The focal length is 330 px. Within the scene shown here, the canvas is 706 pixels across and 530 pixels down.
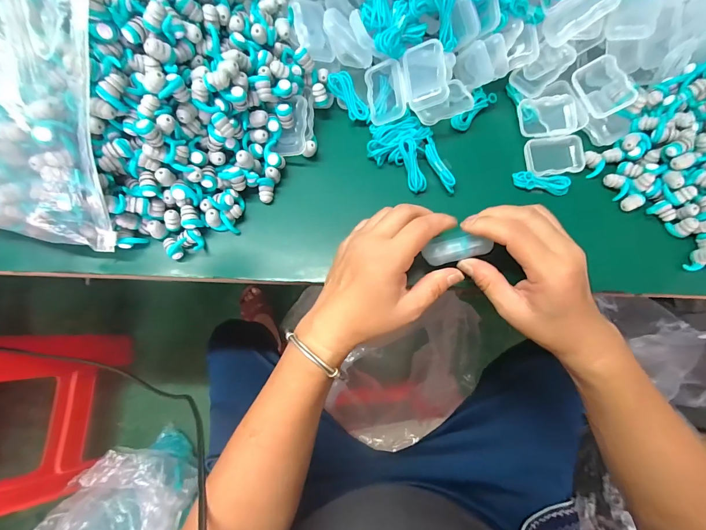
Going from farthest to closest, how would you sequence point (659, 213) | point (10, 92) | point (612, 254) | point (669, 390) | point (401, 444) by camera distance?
point (669, 390) > point (401, 444) > point (612, 254) > point (659, 213) > point (10, 92)

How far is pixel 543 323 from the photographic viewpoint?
0.243 metres

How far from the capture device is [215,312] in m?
0.975

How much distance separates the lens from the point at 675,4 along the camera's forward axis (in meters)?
0.334

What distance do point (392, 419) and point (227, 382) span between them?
280 mm

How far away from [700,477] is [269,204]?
1.286 ft

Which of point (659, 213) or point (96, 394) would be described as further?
point (96, 394)

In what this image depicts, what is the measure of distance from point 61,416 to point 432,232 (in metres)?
0.967

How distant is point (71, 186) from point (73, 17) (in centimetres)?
10.8

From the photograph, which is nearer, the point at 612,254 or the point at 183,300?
the point at 612,254

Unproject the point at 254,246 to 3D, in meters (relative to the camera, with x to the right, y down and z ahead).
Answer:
(-0.090, -0.017, 0.307)

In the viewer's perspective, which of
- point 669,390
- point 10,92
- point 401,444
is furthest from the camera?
point 669,390

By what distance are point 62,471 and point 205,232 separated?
846 mm

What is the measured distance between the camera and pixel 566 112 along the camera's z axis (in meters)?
0.330

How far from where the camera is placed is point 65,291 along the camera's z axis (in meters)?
0.913

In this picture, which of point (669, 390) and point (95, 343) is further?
point (95, 343)

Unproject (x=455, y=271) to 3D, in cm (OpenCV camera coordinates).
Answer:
(8.1, 0.5, 26.4)

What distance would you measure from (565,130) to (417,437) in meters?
0.419

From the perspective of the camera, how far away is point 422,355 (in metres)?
0.822

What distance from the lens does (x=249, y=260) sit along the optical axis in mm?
303

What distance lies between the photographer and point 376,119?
327 millimetres

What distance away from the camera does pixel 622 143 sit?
0.320 m

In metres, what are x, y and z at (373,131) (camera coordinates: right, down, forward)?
(0.020, -0.131, 0.328)
